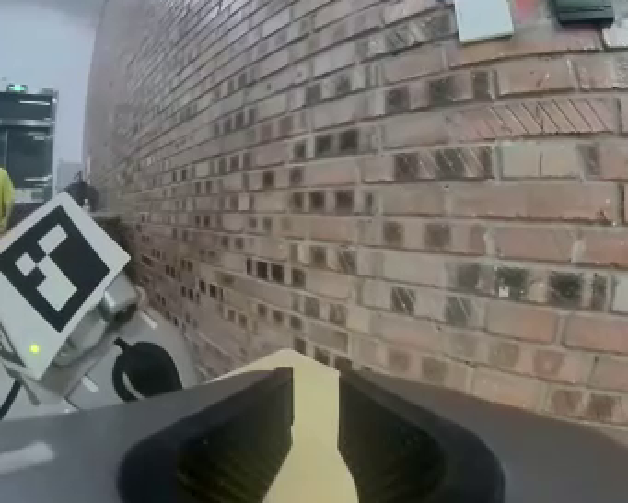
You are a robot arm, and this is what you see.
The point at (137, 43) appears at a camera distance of 145.3 centimetres.
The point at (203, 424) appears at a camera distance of 6.6 centimetres.
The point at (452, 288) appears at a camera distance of 42.9 centimetres.
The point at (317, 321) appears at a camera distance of 63.7 centimetres.
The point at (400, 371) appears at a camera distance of 50.8 centimetres.
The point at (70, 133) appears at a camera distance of 342.9 centimetres.
